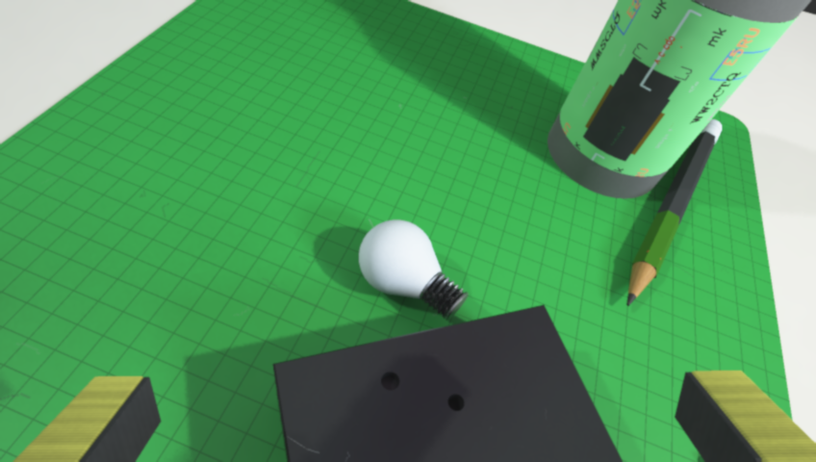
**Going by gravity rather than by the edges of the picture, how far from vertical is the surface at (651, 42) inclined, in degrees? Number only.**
0

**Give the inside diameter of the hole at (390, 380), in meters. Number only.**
0.005

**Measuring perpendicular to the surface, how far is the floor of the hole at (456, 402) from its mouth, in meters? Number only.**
0.005

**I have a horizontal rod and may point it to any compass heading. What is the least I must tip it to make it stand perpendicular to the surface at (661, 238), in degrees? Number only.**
89

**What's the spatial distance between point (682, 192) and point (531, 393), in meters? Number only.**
0.141

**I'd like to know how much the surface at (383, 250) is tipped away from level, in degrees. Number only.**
36

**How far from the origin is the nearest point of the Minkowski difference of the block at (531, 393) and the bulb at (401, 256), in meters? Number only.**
0.010

